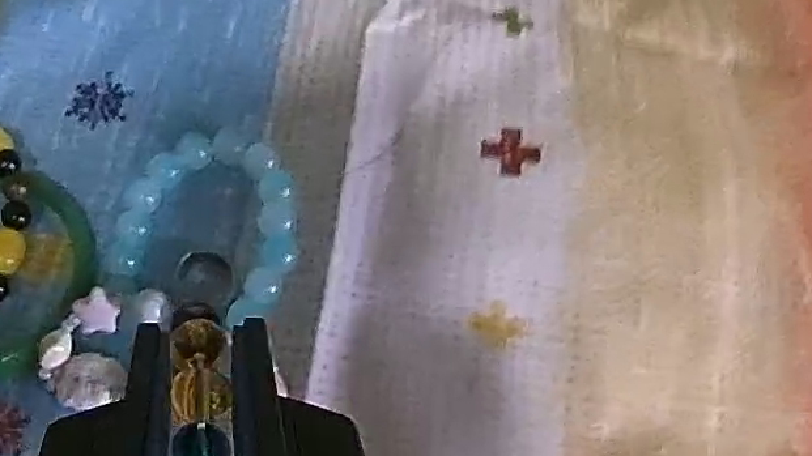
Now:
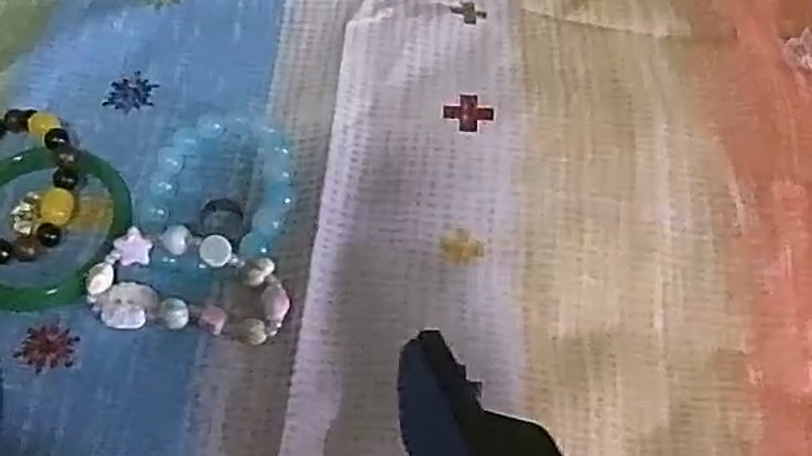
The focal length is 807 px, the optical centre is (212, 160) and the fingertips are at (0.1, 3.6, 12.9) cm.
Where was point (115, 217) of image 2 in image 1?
[76, 266]
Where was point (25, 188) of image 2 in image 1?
out of view
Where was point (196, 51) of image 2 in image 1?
[180, 51]
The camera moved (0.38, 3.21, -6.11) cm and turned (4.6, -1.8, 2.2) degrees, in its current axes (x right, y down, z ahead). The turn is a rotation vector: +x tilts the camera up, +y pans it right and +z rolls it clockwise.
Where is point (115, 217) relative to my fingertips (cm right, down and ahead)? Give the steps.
In image 1: (76, 266)
Lens distortion: small
Corrected for the turn = (76, 266) rotated by (-4.6, 1.8, -2.2) degrees = (106, 337)
Shift in y = 337 - 217 = 120 px
Pixels from centre = 337 - 160 = 177 px
Depth = (focal length × move down - pixels from centre × move ahead) / shift = (807 × 3.21 - 177 × (-6.11)) / 120 = (2590.47 - (-1081.47)) / 120 = 3671.94 / 120 = 30.6 cm
Right of the camera = (x - centre x) × depth / focal length = (115 - 212) × 30.6 / 807 = -3.7 cm
Down from the camera = (y - centre y) × depth / focal length = (217 - 160) × 30.6 / 807 = 2.2 cm
Offset = (right, down, depth) - fingertips = (-3.7, 2.2, 30.6) - (0.1, 3.6, 12.9) = (-3.8, -1.4, 17.7) cm
Between the fingers? no
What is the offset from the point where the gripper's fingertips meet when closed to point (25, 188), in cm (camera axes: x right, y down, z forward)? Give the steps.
In image 1: out of view, so can't triangulate
Estimated depth ≈ 32.0 cm
Right of the camera ≈ -7.6 cm
Down from the camera ≈ 1.1 cm
Offset = (right, down, depth) - fingertips = (-7.6, 1.1, 32.0) - (0.1, 3.6, 12.9) = (-7.7, -2.5, 19.1) cm
Between the fingers? no
